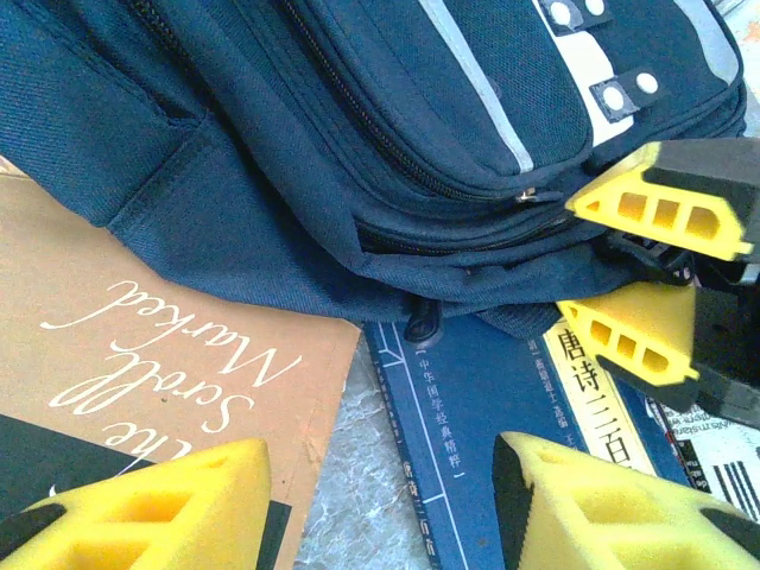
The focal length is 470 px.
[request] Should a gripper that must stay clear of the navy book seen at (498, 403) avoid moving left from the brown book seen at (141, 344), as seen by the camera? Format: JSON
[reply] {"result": "no"}
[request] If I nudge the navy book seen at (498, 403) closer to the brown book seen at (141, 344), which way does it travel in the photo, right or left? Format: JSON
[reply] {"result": "left"}
